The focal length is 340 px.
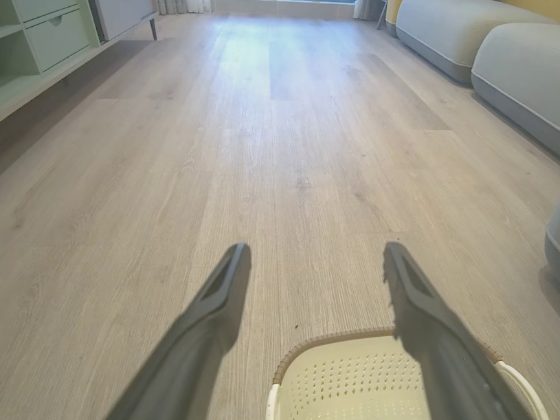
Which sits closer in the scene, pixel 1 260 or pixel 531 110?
pixel 1 260

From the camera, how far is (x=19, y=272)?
0.77 m

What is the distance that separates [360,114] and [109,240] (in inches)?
42.23

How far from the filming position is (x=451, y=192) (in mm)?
953

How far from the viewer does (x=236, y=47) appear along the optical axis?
2.33 m

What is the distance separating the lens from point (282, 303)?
674 mm

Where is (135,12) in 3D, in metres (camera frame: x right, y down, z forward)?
(-0.799, -1.098, 1.949)

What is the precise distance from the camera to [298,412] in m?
0.46

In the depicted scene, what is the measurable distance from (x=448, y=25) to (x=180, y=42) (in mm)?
1751

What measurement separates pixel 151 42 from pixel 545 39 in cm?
230.8

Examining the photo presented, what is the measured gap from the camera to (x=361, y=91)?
5.508 ft

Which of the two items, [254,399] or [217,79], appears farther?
[217,79]

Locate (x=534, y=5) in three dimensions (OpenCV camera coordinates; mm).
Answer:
(1514, -1236, 1774)

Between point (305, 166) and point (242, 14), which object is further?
point (242, 14)

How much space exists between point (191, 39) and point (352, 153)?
1.89m

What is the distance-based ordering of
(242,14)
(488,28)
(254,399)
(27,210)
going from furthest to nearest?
(242,14) → (488,28) → (27,210) → (254,399)

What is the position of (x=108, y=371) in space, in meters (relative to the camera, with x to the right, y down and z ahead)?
(-0.283, 0.269, 0.587)

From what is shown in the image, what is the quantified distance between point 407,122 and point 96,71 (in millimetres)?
1647

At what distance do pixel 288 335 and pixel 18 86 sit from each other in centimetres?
113.6

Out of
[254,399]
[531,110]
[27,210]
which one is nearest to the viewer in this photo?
[254,399]

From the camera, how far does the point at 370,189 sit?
98.4 cm

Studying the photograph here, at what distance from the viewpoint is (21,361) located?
610 mm

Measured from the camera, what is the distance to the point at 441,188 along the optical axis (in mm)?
973
